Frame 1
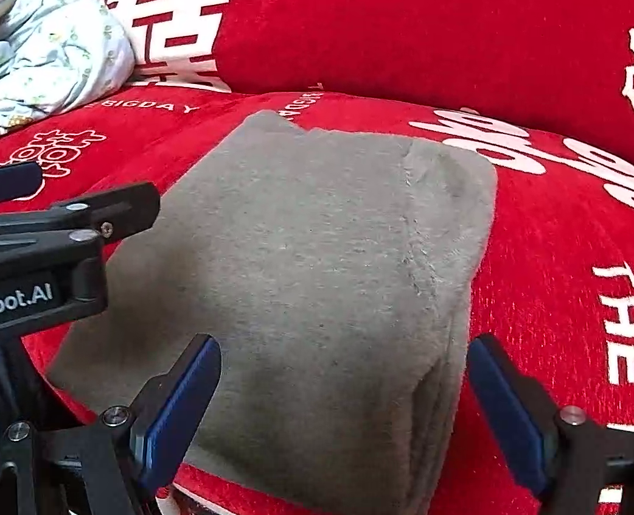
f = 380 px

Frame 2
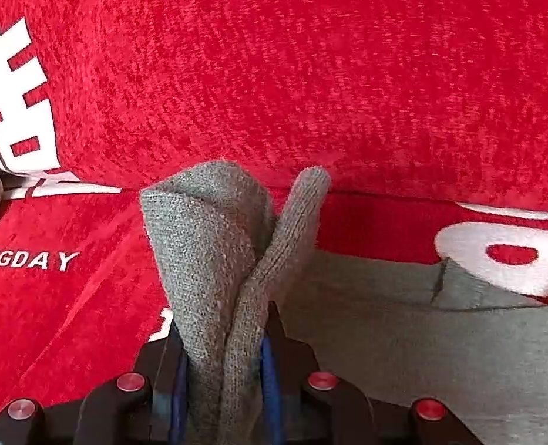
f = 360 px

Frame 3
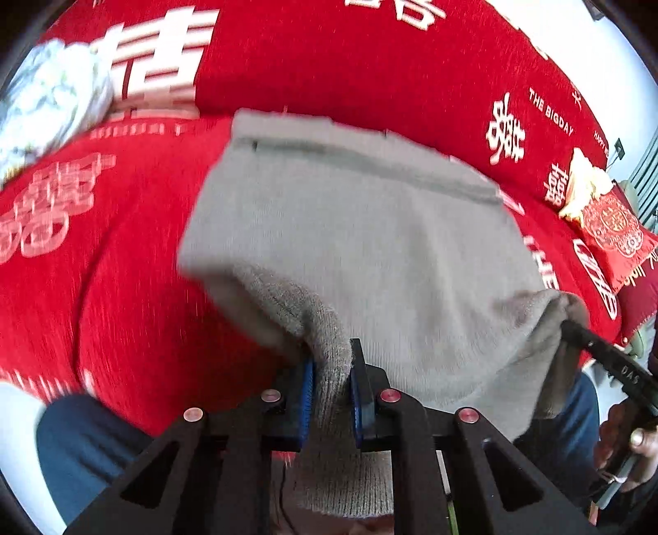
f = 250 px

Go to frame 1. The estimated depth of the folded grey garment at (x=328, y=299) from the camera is 16.8 cm.
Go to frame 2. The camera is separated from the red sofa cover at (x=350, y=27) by 16.8 cm.
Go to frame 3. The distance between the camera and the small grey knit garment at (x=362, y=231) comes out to 21.9 cm.
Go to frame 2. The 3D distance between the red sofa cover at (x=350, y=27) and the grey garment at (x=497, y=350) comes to 20.1 cm.
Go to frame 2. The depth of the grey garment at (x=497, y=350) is 17.9 cm.
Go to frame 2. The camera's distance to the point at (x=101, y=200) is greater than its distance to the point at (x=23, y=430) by 38.4 cm.
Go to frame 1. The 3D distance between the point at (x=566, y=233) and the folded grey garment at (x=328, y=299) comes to 21.8 cm.
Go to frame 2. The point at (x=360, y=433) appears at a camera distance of 6.3 cm.
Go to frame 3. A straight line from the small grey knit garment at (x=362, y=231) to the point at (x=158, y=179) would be 23.8 cm long.
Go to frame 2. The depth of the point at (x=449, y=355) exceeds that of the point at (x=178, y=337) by 9.5 cm.
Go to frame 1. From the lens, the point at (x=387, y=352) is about 14.8 cm away.
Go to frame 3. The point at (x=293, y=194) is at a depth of 22.2 cm.
